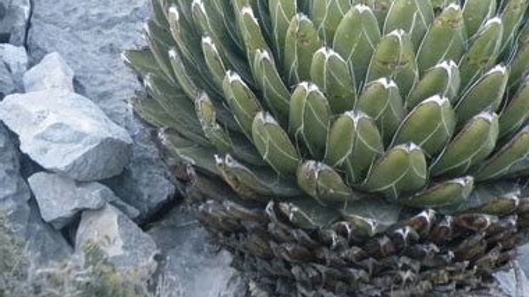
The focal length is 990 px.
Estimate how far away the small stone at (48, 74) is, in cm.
313.3
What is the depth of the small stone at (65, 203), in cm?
279.3
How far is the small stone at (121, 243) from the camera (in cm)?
276.2
